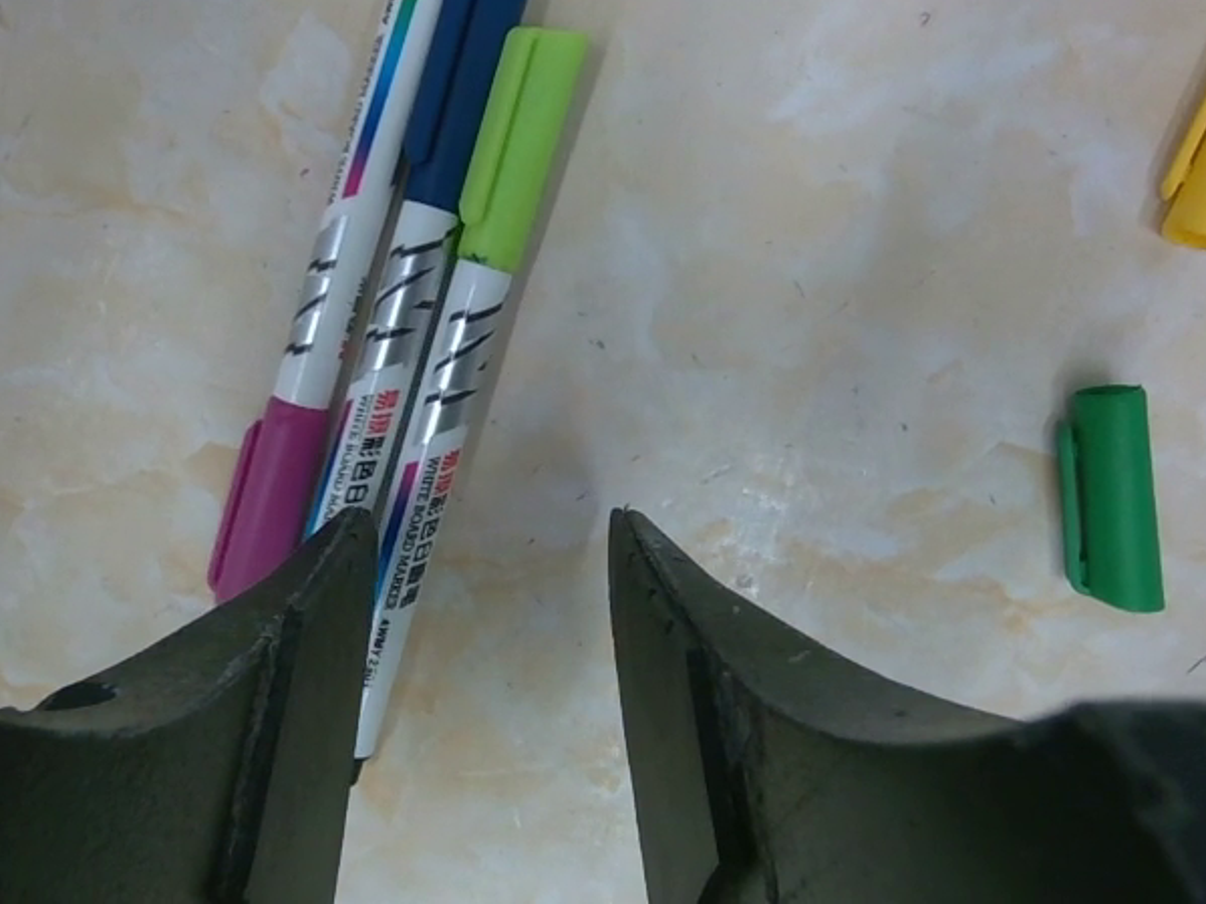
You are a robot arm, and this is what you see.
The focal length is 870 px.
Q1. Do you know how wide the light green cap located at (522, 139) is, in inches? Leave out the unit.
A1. 0.5

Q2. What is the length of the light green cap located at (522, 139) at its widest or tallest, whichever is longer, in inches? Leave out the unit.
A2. 1.5

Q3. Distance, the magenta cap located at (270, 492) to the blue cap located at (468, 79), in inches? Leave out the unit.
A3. 3.0

